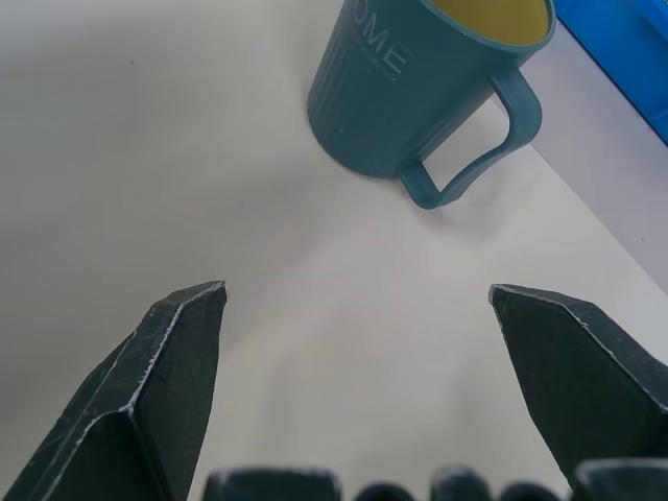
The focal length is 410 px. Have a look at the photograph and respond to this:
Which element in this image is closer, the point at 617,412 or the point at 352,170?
the point at 617,412

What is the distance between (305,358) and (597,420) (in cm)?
11.0

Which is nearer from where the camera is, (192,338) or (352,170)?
(192,338)

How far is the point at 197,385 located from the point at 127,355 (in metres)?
0.019

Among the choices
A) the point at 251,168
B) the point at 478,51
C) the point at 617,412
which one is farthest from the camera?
the point at 251,168

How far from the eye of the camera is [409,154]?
0.197 meters

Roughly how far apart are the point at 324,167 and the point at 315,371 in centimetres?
10.1

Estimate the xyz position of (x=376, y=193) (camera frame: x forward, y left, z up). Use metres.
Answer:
(0.212, -0.025, 0.029)

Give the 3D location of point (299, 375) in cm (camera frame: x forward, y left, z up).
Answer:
(15.7, 1.1, -4.8)

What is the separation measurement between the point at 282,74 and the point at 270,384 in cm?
15.9

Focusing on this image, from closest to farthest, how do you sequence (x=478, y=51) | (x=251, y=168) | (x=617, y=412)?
1. (x=617, y=412)
2. (x=478, y=51)
3. (x=251, y=168)

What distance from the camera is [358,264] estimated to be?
19.0 centimetres

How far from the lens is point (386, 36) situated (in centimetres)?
14.7

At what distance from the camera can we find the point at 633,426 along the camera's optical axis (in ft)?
0.197

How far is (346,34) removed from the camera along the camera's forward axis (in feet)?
0.544

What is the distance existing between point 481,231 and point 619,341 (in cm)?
16.6

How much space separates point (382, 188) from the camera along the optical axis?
0.705 ft

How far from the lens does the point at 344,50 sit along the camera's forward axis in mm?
169

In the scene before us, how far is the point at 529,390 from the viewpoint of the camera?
0.086m

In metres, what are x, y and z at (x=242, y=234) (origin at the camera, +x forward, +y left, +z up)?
(0.176, 0.037, 0.007)

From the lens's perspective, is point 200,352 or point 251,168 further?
point 251,168

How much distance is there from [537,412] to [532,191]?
0.670 ft

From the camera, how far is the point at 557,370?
7.6cm
